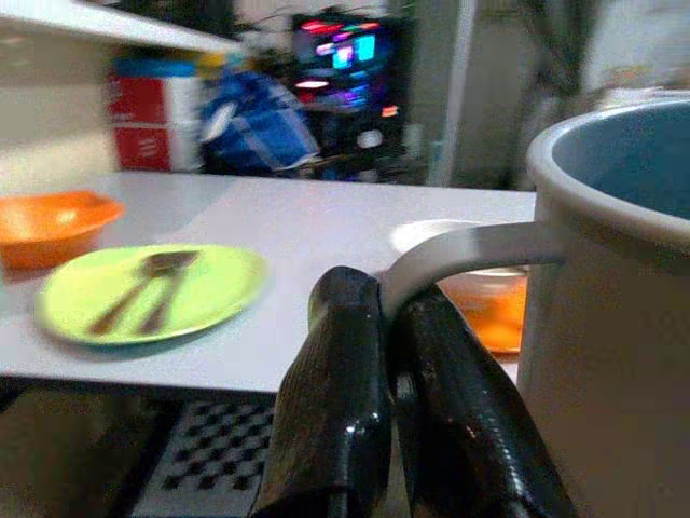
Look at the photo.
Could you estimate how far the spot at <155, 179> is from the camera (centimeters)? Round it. 89 centimeters
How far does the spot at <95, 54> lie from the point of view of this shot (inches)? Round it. 35 inches
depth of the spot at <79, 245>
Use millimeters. 495 millimeters
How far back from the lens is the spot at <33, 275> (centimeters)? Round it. 49 centimeters
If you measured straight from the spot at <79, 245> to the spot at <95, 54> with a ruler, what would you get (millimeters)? 602 millimeters
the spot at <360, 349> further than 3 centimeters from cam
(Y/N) Y
